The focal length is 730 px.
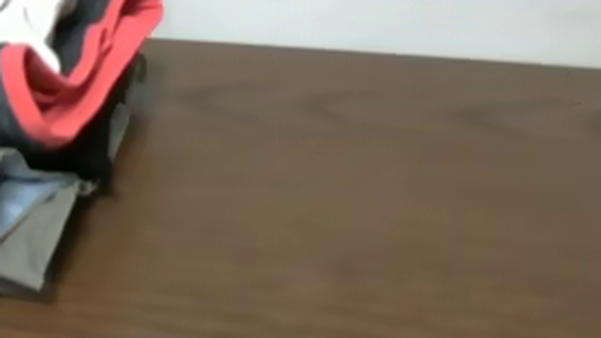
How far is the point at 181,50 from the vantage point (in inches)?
23.18

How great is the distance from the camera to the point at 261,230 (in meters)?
0.397

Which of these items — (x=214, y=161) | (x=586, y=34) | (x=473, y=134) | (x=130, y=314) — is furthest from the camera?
(x=586, y=34)

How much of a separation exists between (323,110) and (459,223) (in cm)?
14.7

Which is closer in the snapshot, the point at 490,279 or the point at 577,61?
the point at 490,279

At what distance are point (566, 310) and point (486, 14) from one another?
0.316 metres

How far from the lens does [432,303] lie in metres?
0.361

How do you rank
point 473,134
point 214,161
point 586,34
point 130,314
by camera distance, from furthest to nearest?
point 586,34 > point 473,134 > point 214,161 > point 130,314

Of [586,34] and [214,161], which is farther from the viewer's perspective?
[586,34]

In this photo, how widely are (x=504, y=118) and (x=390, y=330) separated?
0.254 metres

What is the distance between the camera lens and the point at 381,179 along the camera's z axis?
1.496ft

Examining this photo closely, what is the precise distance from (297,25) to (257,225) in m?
0.256

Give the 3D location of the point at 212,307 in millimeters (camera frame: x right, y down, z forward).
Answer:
(-42, 67, 340)

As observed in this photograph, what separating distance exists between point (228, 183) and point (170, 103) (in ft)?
0.348

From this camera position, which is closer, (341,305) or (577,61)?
(341,305)

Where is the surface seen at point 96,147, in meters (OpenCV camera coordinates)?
(-0.107, -0.011, 0.378)

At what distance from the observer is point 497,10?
24.15 inches

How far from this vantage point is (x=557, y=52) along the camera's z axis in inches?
25.09

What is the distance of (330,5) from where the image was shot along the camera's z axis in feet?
1.975

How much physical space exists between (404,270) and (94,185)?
172 mm

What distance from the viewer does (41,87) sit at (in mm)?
347

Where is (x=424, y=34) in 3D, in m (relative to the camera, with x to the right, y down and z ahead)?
(0.101, -0.109, 0.620)

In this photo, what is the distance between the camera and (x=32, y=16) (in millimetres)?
367
